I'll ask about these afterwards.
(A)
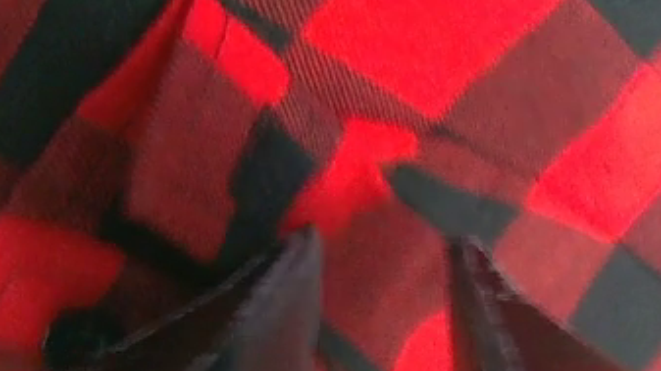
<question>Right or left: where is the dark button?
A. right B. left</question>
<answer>B. left</answer>
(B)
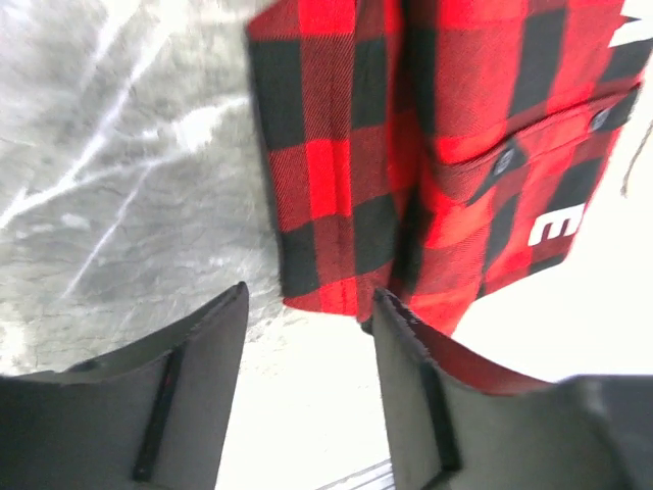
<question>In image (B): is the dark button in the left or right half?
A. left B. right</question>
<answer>B. right</answer>
